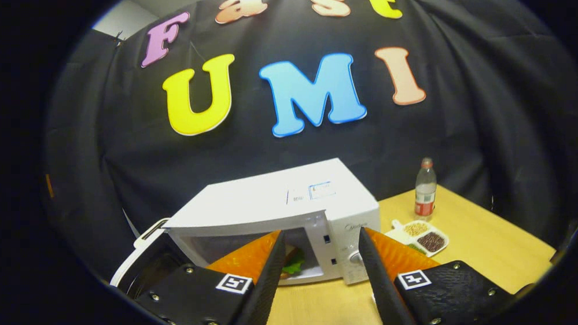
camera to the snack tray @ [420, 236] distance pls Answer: around 354 mm
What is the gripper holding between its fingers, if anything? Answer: Nothing can be seen held between them
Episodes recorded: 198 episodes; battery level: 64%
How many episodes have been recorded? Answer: 198 episodes
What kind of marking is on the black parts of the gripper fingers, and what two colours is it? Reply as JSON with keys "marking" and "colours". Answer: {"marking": "square fiducial tag", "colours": ["black", "white"]}
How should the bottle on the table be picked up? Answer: Grip it around its sides, keeping it upright
